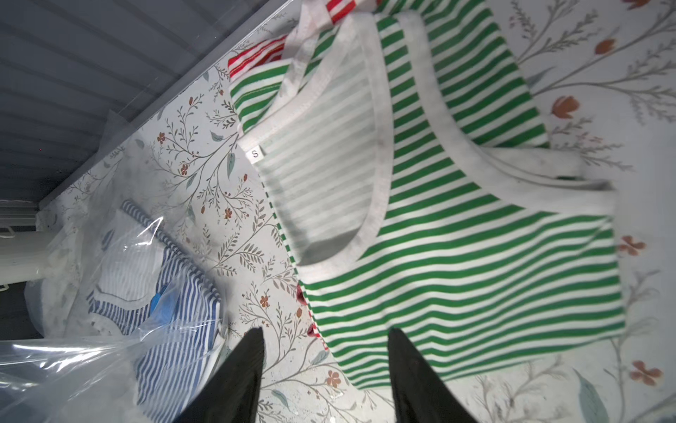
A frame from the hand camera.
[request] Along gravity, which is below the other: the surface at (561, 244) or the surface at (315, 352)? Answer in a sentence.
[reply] The surface at (315, 352) is lower.
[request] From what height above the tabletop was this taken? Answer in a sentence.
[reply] It's 22.7 cm up.
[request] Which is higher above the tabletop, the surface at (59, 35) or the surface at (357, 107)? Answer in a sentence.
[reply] The surface at (59, 35) is higher.
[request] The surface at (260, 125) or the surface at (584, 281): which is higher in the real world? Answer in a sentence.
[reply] It's the surface at (260, 125).
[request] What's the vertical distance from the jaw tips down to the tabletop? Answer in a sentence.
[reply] The drop is 13.8 cm.
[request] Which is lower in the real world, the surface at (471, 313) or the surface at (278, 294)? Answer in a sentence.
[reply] It's the surface at (278, 294).
